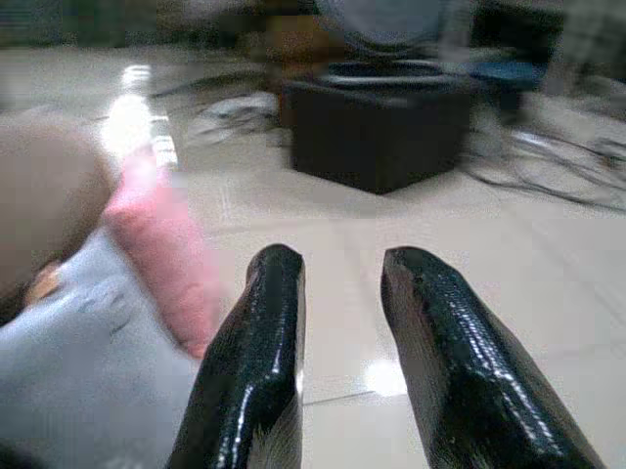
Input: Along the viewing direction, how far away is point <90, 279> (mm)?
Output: Maybe 514 mm.
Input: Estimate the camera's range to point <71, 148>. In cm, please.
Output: 70.9 cm or so.
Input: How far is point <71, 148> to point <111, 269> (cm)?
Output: Straight line: 30.0 cm.
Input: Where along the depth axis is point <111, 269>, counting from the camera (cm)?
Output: Estimated at 54.8 cm.
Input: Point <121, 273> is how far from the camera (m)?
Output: Its depth is about 0.567 m.
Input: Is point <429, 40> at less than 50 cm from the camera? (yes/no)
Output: no
